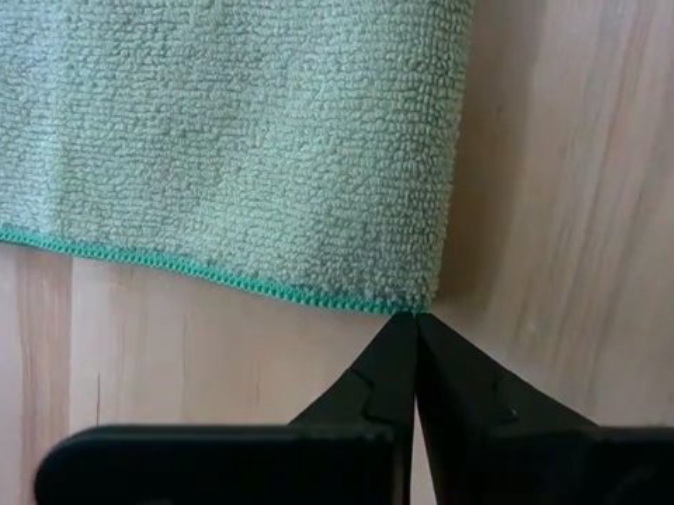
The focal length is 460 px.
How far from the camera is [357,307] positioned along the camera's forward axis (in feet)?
0.341

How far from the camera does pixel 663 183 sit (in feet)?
0.300

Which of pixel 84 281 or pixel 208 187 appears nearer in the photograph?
pixel 208 187

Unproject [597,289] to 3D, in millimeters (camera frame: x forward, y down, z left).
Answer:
(99, 9, -60)

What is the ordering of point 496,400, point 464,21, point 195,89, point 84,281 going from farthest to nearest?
point 84,281
point 195,89
point 464,21
point 496,400

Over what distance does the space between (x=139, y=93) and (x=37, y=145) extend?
1.42 inches

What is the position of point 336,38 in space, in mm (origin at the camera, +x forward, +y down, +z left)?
(98, -46, 0)

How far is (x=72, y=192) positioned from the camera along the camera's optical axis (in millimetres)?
129

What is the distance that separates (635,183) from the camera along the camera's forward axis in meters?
0.093

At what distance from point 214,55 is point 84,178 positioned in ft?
0.162

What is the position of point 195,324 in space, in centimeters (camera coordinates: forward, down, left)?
(13.6, 2.1, 4.0)

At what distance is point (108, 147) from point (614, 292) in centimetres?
13.0

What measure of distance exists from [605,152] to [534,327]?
0.043 meters

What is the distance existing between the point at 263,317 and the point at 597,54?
10.3 cm

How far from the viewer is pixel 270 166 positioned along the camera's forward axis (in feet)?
0.356

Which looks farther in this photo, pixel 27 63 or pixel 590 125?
pixel 27 63

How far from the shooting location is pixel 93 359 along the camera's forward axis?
0.150 meters

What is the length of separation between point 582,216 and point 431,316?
0.041 meters

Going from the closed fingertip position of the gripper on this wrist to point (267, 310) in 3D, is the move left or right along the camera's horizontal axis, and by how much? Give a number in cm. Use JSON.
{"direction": "left", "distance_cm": 3.9}

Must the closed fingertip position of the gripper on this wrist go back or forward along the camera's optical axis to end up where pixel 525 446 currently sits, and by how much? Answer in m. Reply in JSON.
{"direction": "back", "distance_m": 0.063}

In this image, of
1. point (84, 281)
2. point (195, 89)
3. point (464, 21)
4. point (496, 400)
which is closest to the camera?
point (496, 400)

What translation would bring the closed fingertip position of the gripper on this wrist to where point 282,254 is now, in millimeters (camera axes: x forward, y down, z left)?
(1, -20, 33)

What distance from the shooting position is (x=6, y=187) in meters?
0.137

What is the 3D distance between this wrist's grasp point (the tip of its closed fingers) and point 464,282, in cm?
1.7

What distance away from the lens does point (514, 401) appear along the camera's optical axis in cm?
6.2

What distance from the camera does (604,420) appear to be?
0.341 ft

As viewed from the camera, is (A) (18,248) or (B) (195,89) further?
(A) (18,248)
